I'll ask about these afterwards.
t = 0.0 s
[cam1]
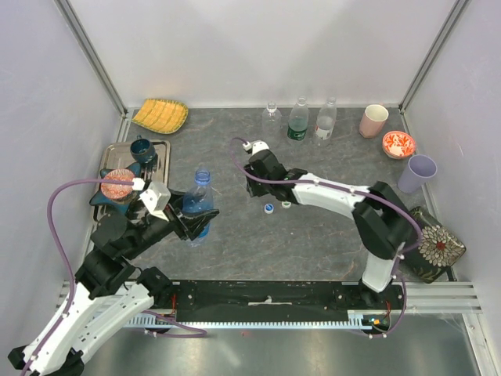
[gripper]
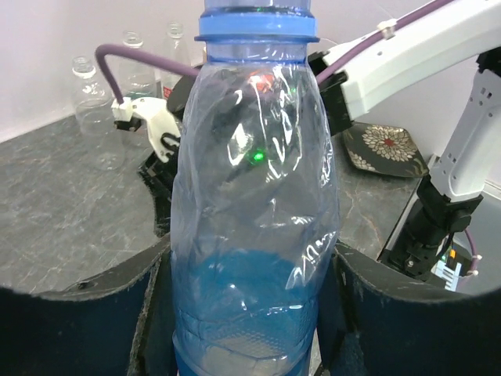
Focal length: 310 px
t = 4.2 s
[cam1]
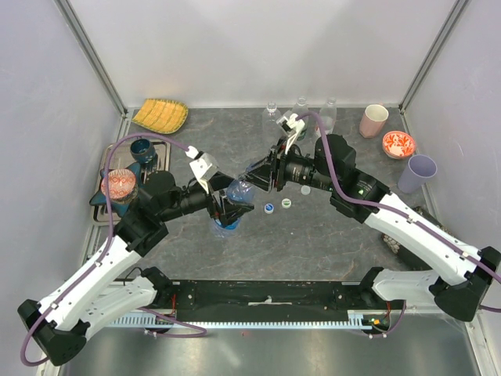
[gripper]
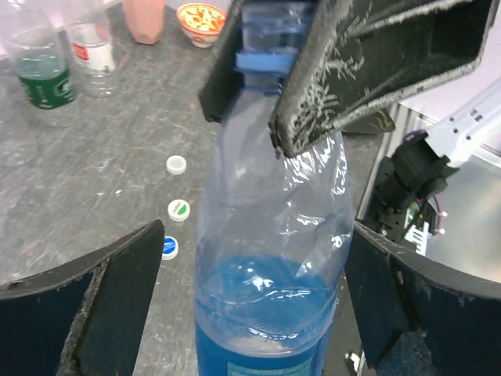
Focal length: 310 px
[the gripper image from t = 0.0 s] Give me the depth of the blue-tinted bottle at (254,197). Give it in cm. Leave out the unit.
8.0
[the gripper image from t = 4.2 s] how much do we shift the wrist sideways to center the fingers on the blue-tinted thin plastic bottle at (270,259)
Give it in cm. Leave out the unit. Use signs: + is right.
0.7
